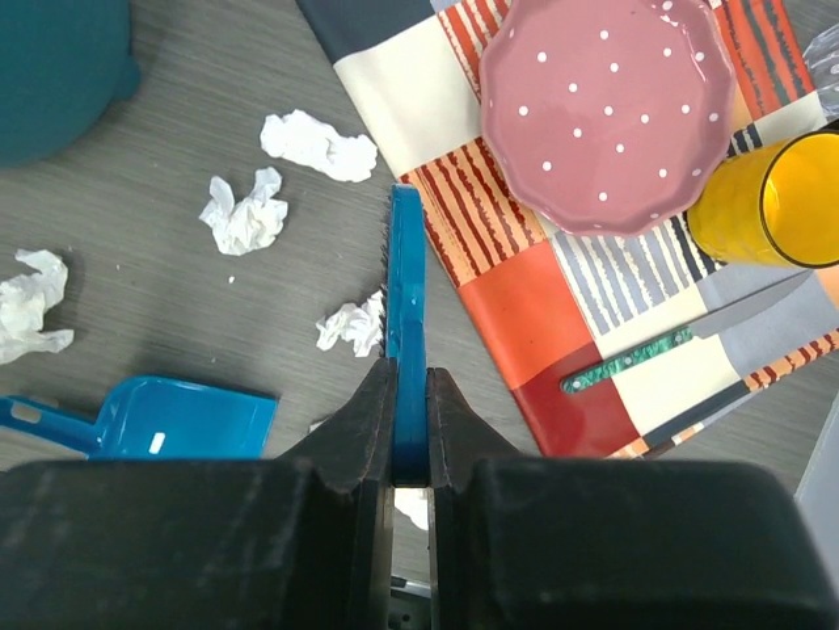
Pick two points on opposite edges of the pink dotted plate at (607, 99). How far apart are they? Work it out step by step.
Real size ≈ 18.8 cm
Opposite edges: (483, 117), (729, 117)
Apparent size = 729 − 483 = 246 px
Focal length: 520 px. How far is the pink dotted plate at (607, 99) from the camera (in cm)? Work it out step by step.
Distance from the camera = focal length × real size / apparent size = 520 × 18.8 / 246 = 39.7 cm
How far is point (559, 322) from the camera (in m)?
0.41
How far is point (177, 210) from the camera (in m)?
0.37
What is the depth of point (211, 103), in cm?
36.3
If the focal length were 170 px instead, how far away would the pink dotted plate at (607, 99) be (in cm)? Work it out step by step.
Distance from the camera = focal length × real size / apparent size = 170 × 18.8 / 246 = 13.0 cm
